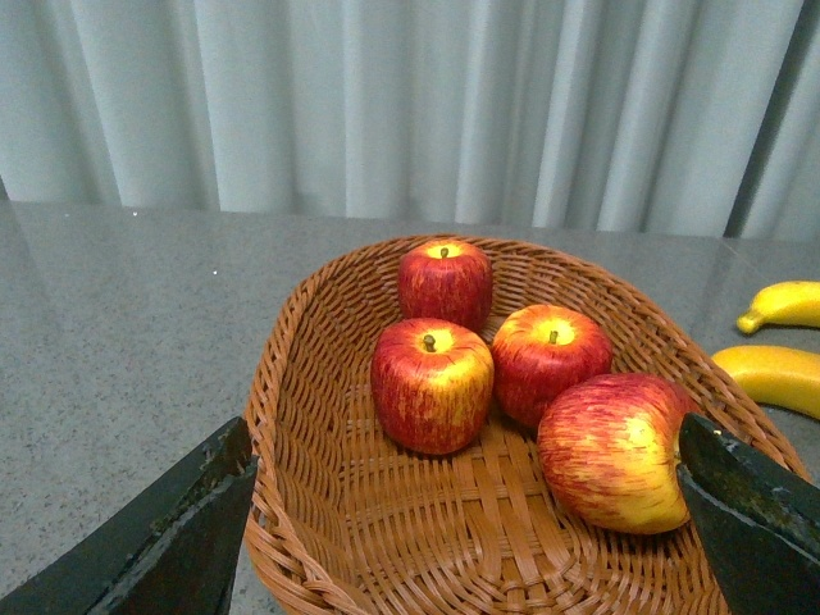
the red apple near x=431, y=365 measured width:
6.5 centimeters
